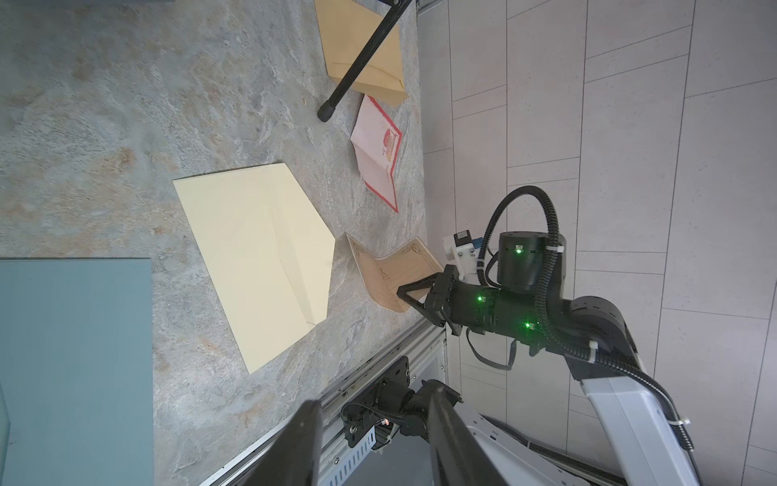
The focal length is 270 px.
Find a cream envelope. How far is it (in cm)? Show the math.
Position in the image: (260, 256)
Edge pixels: (237, 169), (303, 336)
Size in the image = √((303 − 237)² + (336 − 169)²) = 180 px
True size ≈ 22.1 cm
Distance = focal length × true size ÷ size in the image = 270 × 22.1 ÷ 180 = 33.1 cm
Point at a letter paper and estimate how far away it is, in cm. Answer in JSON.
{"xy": [384, 273], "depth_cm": 51.6}
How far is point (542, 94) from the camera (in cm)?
54.3
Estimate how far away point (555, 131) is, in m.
0.543
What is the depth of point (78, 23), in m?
0.209
